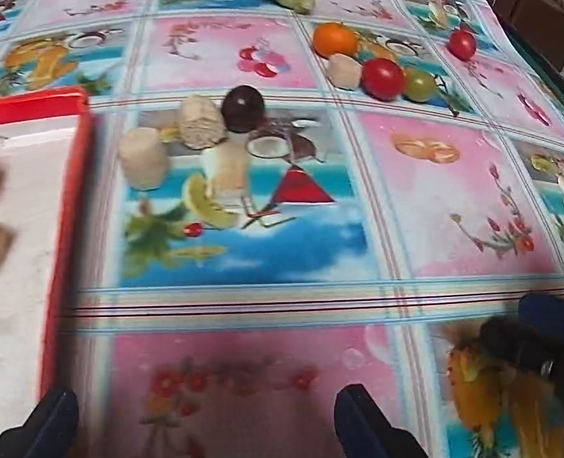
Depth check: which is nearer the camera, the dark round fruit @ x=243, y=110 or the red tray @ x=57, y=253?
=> the red tray
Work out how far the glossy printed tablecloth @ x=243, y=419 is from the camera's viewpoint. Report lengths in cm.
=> about 13.8 cm
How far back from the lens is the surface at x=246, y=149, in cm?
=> about 22.0 cm
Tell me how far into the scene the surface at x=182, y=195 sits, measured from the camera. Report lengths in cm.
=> about 19.5 cm
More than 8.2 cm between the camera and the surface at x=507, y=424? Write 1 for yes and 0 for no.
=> 1
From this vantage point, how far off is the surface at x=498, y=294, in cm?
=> about 19.4 cm
